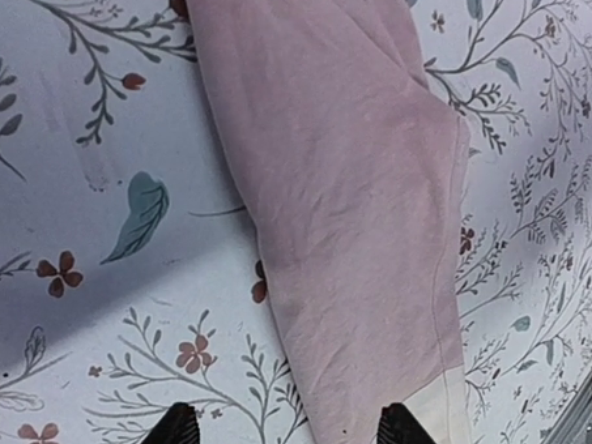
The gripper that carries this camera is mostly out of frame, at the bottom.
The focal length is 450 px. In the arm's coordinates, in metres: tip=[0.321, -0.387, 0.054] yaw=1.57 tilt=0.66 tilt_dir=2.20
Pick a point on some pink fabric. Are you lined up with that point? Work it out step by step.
Pink fabric: pixel (345, 153)
Where the gripper would land if lowered straight down: (205, 350)
Gap right in the image ≈ 0.045 m
Gap up in the image ≈ 0.062 m
Image right, in the arm's axes = (cos(yaw), sin(yaw)) = (cos(1.57), sin(1.57)) = (0.001, 1.000)
Image up, in the arm's axes = (-sin(yaw), cos(yaw)) = (-1.000, 0.001)
Move = gap right * image right + gap up * image up = 0.045 * (0.001, 1.000) + 0.062 * (-1.000, 0.001) = (-0.062, 0.045) m
Target = tip + move = (0.321, -0.387) + (-0.062, 0.045) = (0.259, -0.342) m
Length of the move = sqrt((-0.062)^2 + 0.045^2) = 0.077 m
Lined up (within 0.02 m)? 0.077 >= 0.02, so no
